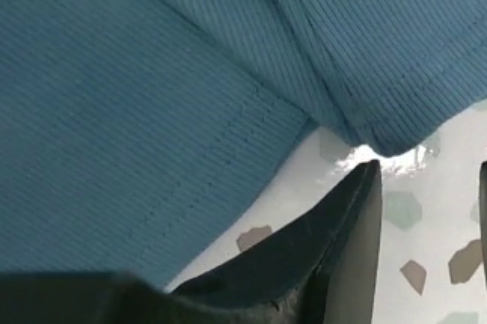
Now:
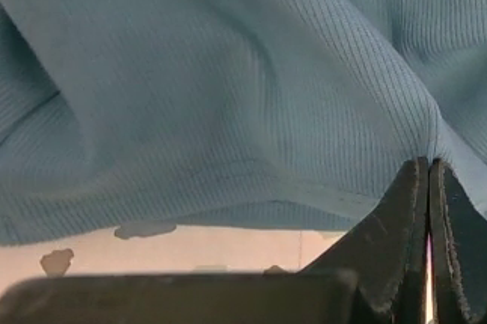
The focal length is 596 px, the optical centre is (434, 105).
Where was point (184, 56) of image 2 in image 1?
out of view
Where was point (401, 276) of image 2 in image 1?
on the gripper
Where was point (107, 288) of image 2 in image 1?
on the gripper
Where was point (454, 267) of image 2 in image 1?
on the gripper
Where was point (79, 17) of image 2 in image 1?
out of view
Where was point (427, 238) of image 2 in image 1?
on the gripper
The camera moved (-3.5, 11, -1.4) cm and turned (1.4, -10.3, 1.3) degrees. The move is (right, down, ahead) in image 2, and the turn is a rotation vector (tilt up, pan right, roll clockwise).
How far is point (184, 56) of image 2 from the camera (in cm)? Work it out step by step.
In image 1: out of view, so can't triangulate
Depth ~ 15.7 cm
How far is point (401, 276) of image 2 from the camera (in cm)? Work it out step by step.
In image 1: it moves with the camera, so can't triangulate
Depth ~ 7.8 cm
